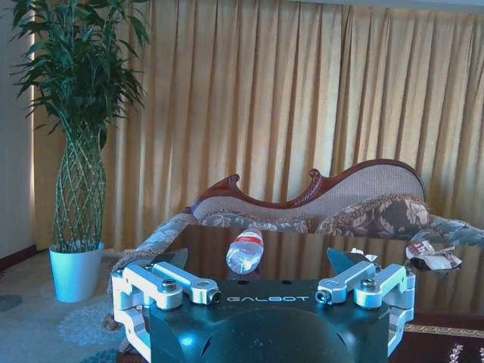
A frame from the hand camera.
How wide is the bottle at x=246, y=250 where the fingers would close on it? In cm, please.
Best guess: 6.9 cm.
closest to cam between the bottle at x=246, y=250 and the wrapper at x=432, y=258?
The bottle is closer to the camera.
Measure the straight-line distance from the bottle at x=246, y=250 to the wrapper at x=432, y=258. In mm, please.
I'd say 486 mm.
